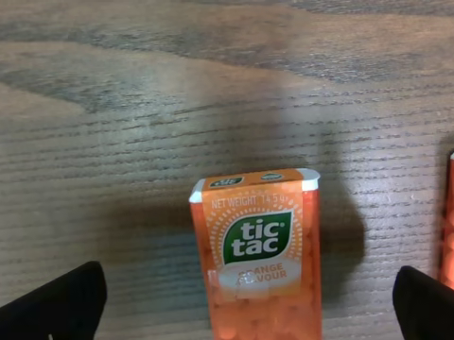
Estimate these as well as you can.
**need to line up on the orange box at (259, 235), how much each way
Use mm. Just the number. Use signs: + is right and down.**
[4, -16]

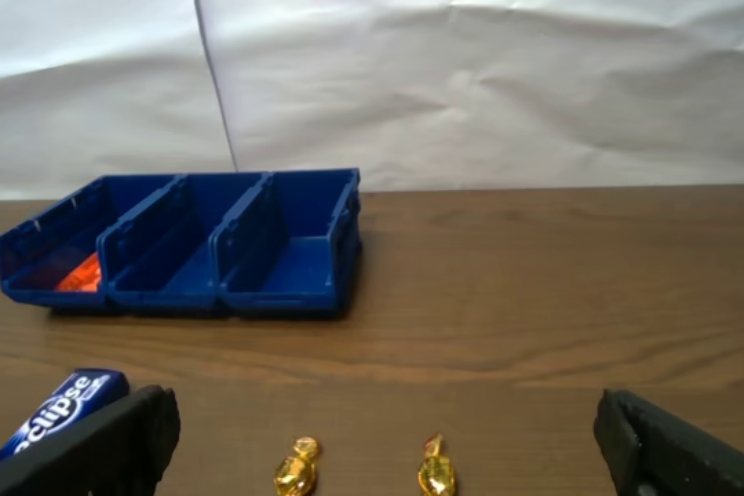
**need to line up on the blue pack at (57, 412), how much each way
Use mm. Just the number. Use signs: + is right and down.**
[-214, 149]

